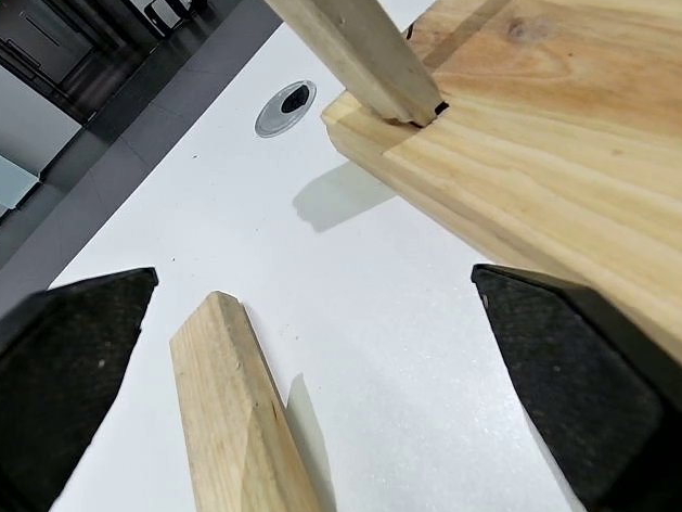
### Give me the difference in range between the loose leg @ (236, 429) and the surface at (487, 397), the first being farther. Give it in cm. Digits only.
2.1

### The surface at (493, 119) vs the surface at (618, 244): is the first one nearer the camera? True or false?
False

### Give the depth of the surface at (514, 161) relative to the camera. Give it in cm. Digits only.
12.0

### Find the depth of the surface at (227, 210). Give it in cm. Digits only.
26.5

